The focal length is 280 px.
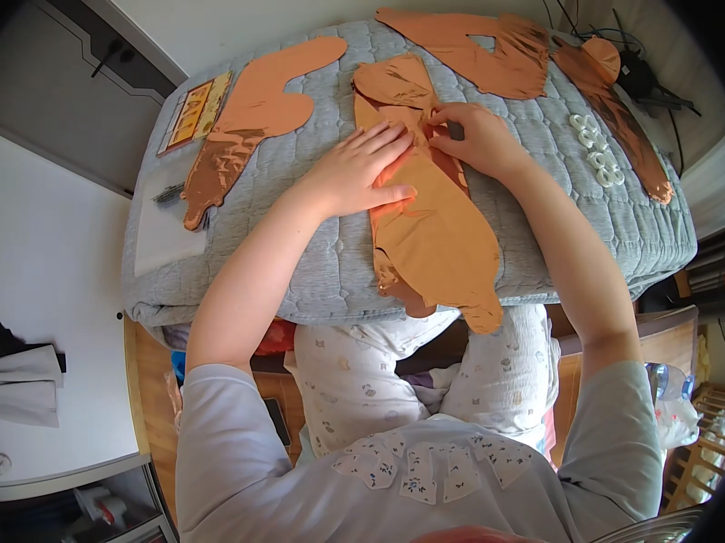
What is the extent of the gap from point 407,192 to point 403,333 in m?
0.28

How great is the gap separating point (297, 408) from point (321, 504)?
495 mm

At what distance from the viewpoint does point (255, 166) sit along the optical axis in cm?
38.2

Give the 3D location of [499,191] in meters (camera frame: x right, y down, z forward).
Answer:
(0.174, -0.103, 0.312)

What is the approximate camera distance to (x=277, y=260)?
0.29m

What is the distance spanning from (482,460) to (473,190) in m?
0.34

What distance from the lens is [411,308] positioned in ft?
1.15

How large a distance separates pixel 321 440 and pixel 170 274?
0.41 meters

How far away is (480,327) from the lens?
0.27 metres

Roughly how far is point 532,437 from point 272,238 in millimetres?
595

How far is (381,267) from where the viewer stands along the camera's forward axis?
31.3cm

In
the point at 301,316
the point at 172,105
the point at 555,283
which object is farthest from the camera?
the point at 172,105

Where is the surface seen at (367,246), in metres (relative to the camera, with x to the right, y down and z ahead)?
(0.006, -0.029, 0.326)

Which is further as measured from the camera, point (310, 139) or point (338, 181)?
point (310, 139)

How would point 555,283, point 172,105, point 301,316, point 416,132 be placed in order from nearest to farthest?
point 555,283 → point 416,132 → point 301,316 → point 172,105

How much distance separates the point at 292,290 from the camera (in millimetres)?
340

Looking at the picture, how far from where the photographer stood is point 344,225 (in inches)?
13.31

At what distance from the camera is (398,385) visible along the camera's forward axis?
50.8 centimetres

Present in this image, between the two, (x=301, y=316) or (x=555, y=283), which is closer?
(x=555, y=283)

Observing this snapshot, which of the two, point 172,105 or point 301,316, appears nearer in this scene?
point 301,316

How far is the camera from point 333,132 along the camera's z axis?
1.209 feet

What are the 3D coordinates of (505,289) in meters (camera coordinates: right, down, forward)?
(0.186, 0.021, 0.327)

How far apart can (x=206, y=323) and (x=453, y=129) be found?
404 mm
